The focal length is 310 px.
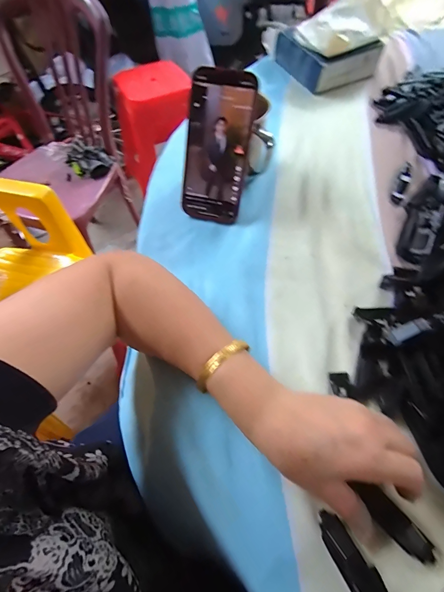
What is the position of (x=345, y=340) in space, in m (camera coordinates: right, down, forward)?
(0.125, 0.045, 0.319)

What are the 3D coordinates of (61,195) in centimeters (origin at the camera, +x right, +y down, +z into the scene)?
(-57.8, -36.1, 113.2)

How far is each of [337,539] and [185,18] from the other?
228.5 cm

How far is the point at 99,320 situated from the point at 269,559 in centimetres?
22.4

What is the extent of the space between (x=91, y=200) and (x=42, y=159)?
0.368 m

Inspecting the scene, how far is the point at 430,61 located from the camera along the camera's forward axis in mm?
662

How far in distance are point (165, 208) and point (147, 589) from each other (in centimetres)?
42.7

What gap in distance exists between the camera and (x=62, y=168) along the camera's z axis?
3.831 ft

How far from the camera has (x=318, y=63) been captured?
0.543m

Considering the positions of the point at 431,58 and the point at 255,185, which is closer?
the point at 255,185

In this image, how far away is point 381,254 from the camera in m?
0.374

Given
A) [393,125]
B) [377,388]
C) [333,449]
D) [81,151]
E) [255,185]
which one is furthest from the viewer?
[81,151]

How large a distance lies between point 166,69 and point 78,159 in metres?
0.655

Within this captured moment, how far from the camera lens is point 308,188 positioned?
17.42 inches

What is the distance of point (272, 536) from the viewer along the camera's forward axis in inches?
9.34

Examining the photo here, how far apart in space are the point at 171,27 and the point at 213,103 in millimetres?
1973

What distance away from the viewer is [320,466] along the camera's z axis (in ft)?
0.694

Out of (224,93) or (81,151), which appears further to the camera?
(81,151)

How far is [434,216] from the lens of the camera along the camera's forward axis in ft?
1.257

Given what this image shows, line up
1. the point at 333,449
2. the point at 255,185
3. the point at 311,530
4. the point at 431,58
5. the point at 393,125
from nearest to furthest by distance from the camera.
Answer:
1. the point at 333,449
2. the point at 311,530
3. the point at 255,185
4. the point at 393,125
5. the point at 431,58

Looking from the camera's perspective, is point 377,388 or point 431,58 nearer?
point 377,388

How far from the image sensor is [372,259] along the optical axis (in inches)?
14.58

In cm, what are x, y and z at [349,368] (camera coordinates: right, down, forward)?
(12.2, 6.9, 30.0)
